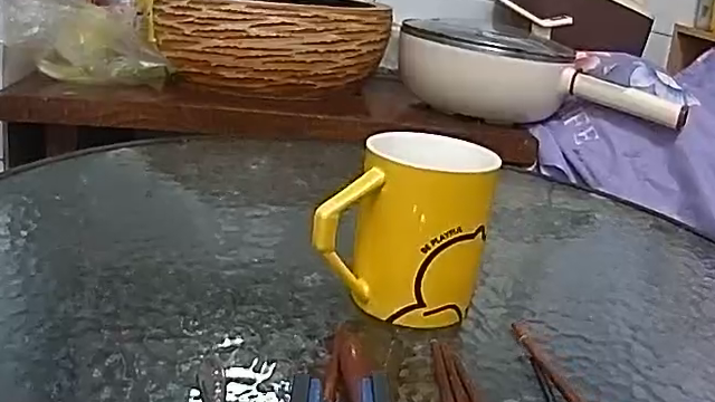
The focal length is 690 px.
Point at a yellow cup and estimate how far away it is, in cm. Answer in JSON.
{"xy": [423, 191], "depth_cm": 39.3}
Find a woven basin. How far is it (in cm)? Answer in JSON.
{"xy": [237, 39], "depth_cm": 93.0}
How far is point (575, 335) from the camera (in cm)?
44.0
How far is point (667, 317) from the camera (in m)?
0.478
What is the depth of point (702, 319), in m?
0.478
